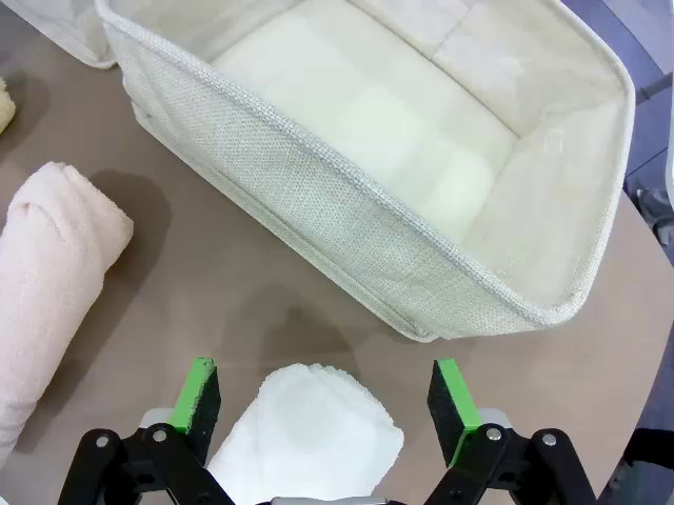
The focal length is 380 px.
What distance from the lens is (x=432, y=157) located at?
0.907 ft

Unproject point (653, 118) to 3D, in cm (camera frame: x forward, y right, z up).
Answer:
(135.9, 161.3, 72.3)

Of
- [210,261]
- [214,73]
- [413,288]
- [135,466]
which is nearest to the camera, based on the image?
[135,466]

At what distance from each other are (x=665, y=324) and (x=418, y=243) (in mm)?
401

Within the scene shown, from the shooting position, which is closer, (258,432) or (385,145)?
(258,432)

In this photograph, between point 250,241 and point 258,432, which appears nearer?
point 258,432

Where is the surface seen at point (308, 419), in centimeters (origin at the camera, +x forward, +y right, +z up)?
(16.6, -1.4, -7.4)

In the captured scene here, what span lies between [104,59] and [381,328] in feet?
0.96

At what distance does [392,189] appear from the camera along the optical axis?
26.5 centimetres

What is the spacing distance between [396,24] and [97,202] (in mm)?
272

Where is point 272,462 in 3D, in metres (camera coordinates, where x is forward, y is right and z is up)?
(0.159, -0.031, -0.095)

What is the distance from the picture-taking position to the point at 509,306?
14.2 centimetres

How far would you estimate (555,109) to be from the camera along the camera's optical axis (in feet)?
0.84

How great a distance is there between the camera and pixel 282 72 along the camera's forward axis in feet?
0.85

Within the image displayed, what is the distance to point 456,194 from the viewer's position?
0.28m

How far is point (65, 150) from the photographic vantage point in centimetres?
22.2

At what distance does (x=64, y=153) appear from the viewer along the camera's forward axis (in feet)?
0.73

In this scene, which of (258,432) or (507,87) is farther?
(507,87)

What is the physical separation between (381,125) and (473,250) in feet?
0.37

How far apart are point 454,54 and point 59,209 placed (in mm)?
309

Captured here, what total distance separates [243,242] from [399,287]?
110mm

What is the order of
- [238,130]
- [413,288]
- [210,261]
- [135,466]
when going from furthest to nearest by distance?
[210,261] → [413,288] → [238,130] → [135,466]

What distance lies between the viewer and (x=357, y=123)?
267 mm
